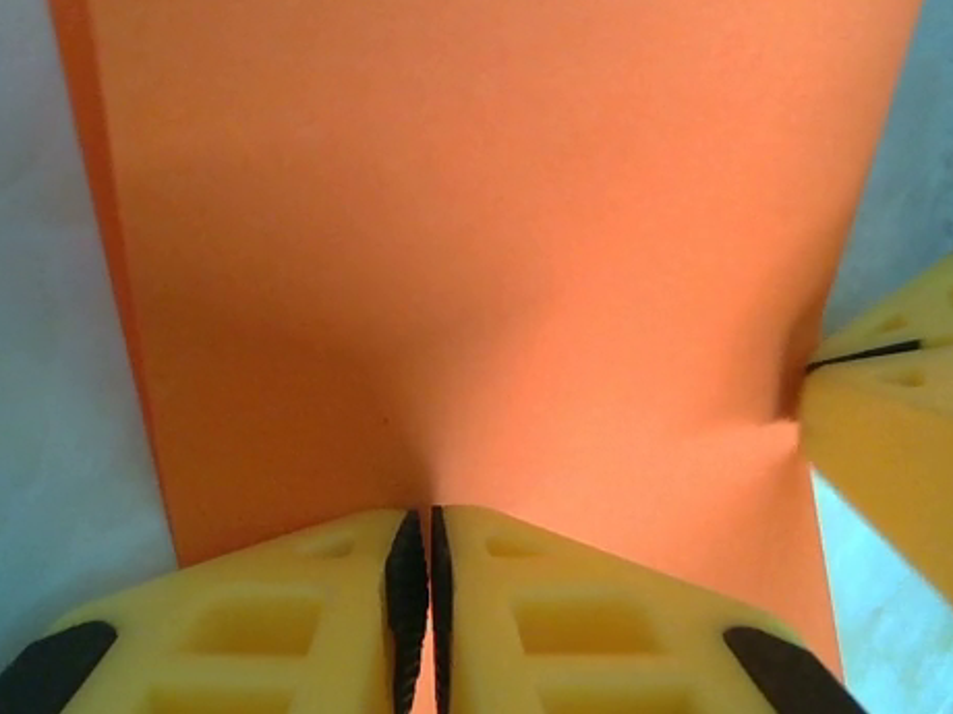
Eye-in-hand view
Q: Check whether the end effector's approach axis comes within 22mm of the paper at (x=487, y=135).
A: no
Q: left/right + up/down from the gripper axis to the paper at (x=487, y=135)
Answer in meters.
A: right 0.007m / up 0.044m
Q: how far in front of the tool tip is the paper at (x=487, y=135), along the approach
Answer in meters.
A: 0.014m
